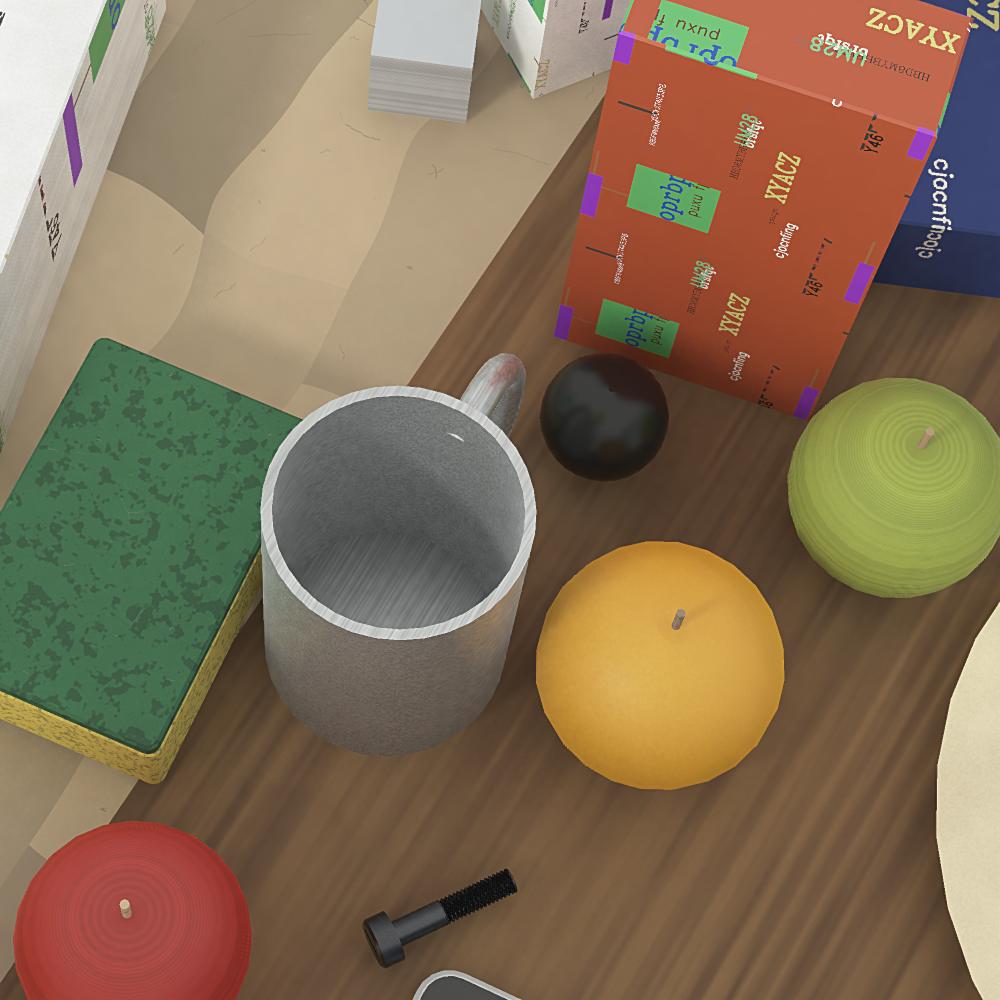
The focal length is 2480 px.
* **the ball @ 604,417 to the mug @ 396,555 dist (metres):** 0.077
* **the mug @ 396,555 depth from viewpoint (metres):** 0.761
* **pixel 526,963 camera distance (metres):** 0.719
